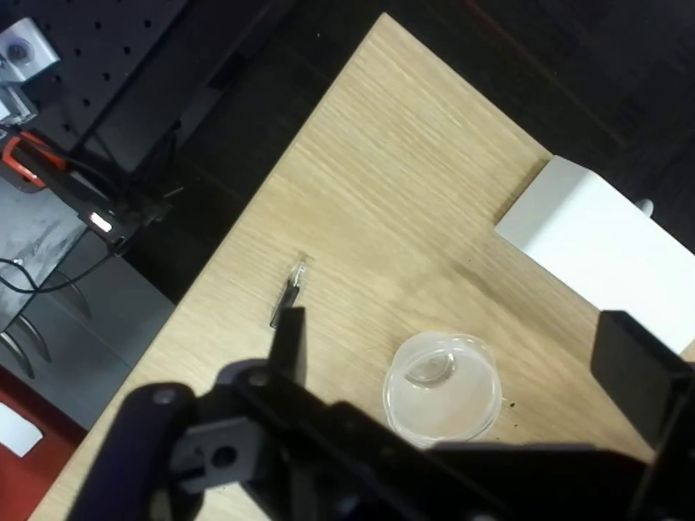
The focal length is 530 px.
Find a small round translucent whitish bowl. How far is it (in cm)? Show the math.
Pixel: (461, 404)
Opposite edges: (382, 397), (499, 376)
Apparent span = √((499 - 382)² + (397 - 376)²) = 119 px
Real span ≈ 9.5 cm
Distance = focal length × real span / apparent span = 530 × 9.5 / 119 = 42.3 cm
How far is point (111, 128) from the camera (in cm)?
40.8
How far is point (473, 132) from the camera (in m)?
0.43
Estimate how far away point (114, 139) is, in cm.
41.0
